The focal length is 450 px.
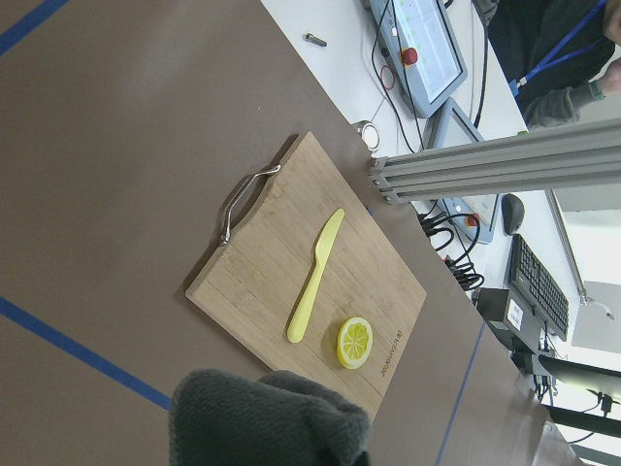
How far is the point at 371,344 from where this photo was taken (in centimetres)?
57.3

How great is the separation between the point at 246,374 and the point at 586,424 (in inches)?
39.39

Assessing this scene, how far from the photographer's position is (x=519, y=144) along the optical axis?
48.3 centimetres

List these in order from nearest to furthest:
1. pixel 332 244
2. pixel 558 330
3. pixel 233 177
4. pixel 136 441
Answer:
pixel 136 441 < pixel 233 177 < pixel 332 244 < pixel 558 330

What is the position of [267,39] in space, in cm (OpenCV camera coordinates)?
(-4.9, -22.0, 50.5)

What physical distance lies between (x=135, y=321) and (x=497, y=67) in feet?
3.679

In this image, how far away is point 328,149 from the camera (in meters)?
0.567

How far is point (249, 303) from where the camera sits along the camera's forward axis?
465 millimetres

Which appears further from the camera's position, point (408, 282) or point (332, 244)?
point (408, 282)

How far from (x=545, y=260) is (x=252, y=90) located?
3.987 ft

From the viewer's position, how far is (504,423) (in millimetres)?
918

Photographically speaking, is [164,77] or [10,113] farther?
[164,77]

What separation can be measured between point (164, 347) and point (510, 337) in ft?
3.001

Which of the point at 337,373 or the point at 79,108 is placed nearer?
the point at 79,108

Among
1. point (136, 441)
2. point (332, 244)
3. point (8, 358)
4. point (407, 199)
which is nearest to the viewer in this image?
point (8, 358)

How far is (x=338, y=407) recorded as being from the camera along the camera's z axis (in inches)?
6.26

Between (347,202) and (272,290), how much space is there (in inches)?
6.34

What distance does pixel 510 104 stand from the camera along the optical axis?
4.000 feet

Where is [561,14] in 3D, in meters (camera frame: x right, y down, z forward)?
(0.717, -0.635, 1.286)

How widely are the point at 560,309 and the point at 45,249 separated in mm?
1450

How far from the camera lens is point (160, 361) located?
41.3 centimetres

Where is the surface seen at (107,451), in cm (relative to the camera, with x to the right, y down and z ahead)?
(-17.1, 18.2, 37.9)

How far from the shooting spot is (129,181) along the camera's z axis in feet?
1.301
